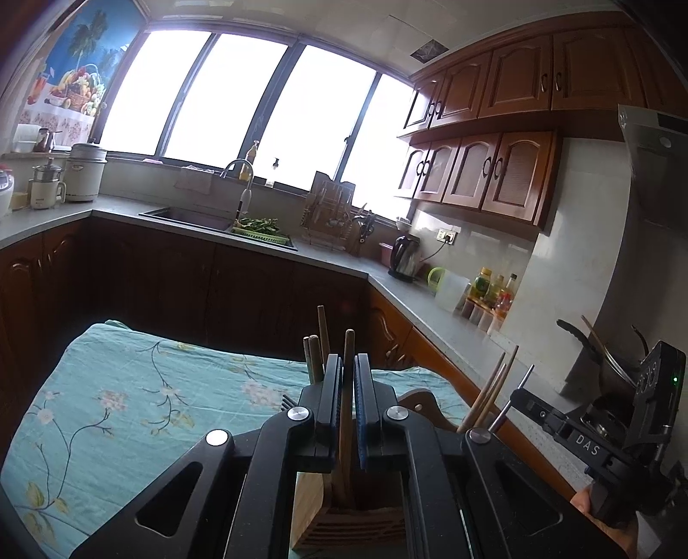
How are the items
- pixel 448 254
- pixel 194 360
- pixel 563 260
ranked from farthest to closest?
pixel 448 254 > pixel 563 260 > pixel 194 360

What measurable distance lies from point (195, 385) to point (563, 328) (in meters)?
0.980

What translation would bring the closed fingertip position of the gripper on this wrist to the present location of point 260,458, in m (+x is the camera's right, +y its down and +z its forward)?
(-0.022, 0.007, -0.071)

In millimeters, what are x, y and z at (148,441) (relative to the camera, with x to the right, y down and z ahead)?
(-206, 152, 199)

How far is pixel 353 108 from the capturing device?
1.480 meters

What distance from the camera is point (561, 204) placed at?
74.7cm

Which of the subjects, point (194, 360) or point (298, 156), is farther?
point (298, 156)

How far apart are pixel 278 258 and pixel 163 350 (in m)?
0.796

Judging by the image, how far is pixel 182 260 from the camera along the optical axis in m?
0.962

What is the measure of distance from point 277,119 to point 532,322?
170.5cm

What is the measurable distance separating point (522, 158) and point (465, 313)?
0.780 meters

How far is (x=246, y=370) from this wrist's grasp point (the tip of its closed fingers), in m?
0.303

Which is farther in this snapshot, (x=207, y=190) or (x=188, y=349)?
(x=207, y=190)

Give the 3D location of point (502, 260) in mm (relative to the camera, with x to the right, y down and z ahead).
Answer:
(858, -191, 1321)

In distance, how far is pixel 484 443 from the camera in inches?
2.52

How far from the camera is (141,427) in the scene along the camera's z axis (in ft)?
0.687

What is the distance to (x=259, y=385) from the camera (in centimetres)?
36.2

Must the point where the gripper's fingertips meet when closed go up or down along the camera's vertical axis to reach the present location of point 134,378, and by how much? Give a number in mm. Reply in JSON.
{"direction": "down", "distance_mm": 72}

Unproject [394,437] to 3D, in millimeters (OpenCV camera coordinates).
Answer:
(15, 43, 74)

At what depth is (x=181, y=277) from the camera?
986 millimetres

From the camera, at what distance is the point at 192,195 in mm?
1390

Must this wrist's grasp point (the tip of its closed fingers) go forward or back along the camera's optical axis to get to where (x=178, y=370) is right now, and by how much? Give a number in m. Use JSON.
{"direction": "forward", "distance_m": 0.188}

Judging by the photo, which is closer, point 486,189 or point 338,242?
point 486,189

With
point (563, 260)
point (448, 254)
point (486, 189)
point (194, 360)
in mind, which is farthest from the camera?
point (448, 254)

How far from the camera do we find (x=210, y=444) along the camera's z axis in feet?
0.204

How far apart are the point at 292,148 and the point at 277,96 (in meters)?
0.376

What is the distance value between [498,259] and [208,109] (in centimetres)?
196.1
